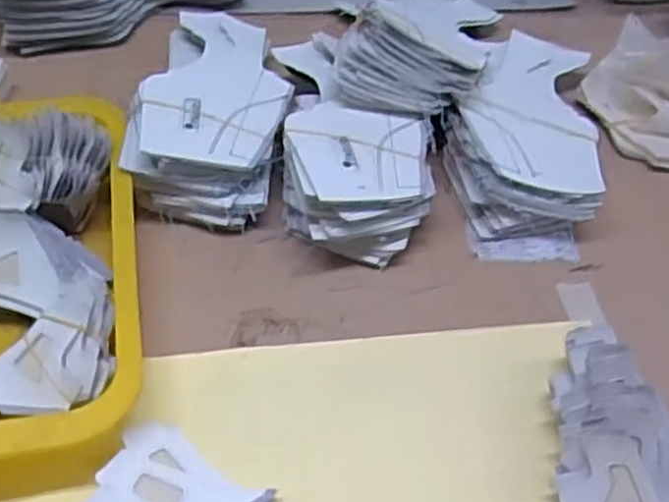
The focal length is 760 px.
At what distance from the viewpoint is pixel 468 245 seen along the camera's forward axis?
1.650ft

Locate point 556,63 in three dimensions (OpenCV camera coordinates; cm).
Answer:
(17.8, -15.1, 61.1)

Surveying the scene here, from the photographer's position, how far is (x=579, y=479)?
0.39 meters

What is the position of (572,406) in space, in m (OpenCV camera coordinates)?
(0.126, 0.083, 0.404)

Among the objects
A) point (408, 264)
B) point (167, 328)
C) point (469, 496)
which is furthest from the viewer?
point (408, 264)

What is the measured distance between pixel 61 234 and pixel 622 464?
1.104 ft

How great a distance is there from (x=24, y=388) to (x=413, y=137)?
0.931 feet

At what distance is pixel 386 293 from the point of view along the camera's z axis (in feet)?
1.56

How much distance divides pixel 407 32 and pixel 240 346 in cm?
24.8

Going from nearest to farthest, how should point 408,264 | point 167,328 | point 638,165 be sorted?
point 167,328
point 408,264
point 638,165

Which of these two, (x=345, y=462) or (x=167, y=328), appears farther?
(x=167, y=328)

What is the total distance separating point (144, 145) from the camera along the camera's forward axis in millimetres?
464

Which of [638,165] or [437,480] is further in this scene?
[638,165]

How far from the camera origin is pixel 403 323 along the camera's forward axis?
46.1 centimetres

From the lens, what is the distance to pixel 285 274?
0.48 metres

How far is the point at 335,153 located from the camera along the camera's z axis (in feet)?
1.59

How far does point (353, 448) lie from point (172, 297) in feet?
0.47

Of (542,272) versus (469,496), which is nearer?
(469,496)

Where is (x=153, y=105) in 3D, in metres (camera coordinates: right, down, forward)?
(-0.118, -0.095, 0.496)

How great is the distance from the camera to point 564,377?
0.42m

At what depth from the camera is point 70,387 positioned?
0.40 m

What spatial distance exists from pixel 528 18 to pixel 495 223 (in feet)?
0.86
